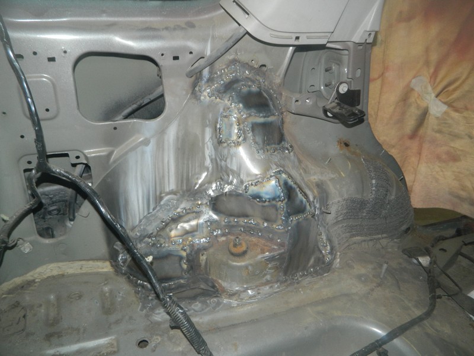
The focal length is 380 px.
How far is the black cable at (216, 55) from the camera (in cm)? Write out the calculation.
Endpoints: (187, 77), (245, 29)
Physical span ≈ 18.2 cm
Apparent span = √((245 - 187)² + (77 - 29)²) = 75 px
Depth = focal length × physical span / apparent span = 380 × 18.2 / 75 = 92.2 cm
